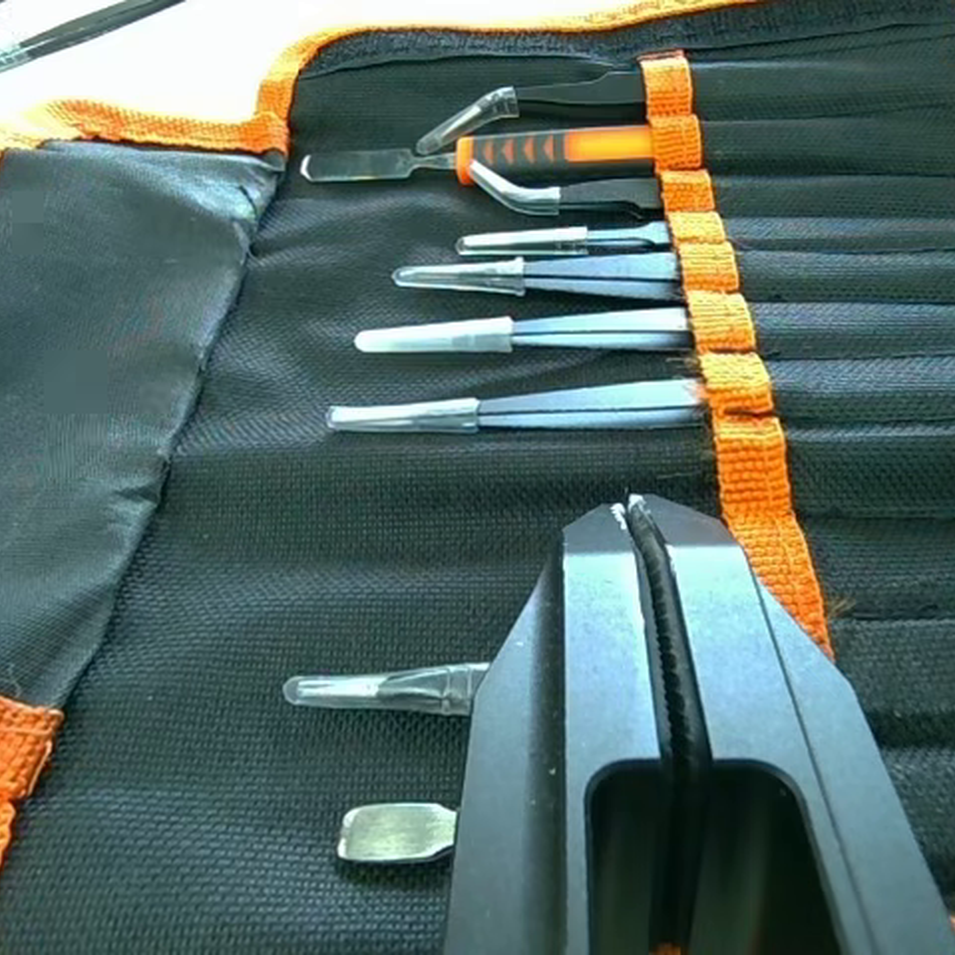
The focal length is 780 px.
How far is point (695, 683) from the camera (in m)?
0.064
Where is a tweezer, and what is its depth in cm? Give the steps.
Location: (639, 406)
Endpoints: (329, 423), (702, 401)
Apparent size = √((702 − 329)² + (423 − 401)²) = 374 px
Real size ≈ 5.7 cm
Depth = focal length × real size / apparent size = 780 × 5.7 / 374 = 11.9 cm
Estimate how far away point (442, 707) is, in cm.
9.2
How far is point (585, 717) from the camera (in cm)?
6.1
